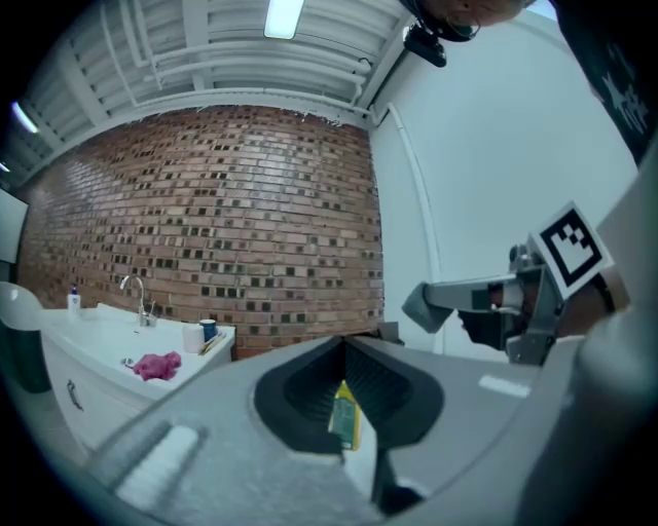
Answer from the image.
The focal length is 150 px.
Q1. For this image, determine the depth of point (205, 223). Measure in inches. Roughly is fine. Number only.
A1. 26

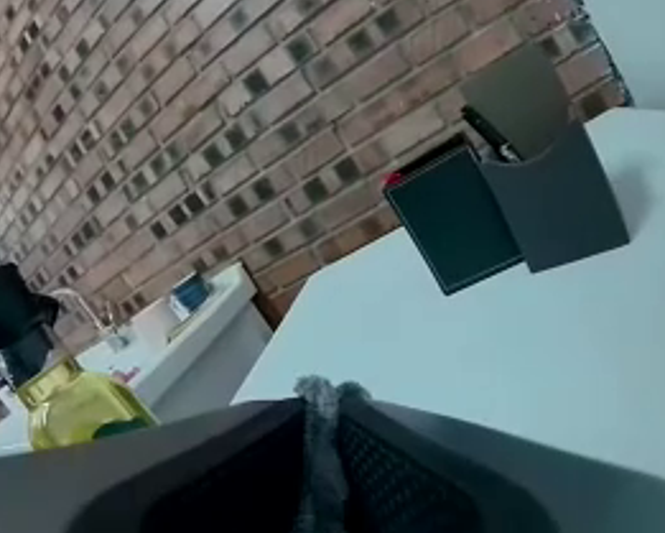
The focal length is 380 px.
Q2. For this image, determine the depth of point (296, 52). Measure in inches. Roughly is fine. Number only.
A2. 25

